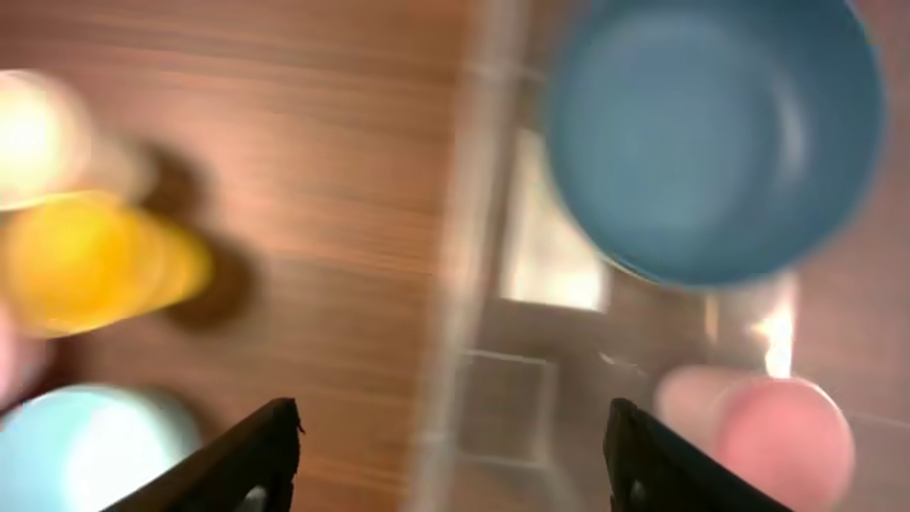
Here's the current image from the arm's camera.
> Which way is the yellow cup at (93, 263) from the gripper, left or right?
Going by the photo, left.
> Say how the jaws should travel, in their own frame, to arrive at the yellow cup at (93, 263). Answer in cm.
The hand-frame displacement from the fingertips to the yellow cup at (93, 263) is 17.8 centimetres to the left, 3.0 centimetres down and 12.9 centimetres forward.
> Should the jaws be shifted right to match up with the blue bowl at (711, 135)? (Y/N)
Y
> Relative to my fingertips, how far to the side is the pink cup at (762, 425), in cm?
14.4 centimetres to the right to line up with the pink cup at (762, 425).
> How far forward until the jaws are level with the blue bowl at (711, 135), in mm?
Something like 271 millimetres.
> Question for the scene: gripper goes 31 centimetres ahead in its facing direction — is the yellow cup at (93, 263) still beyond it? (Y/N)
N
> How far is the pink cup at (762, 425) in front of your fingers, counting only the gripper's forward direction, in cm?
Approx. 8.6 centimetres.
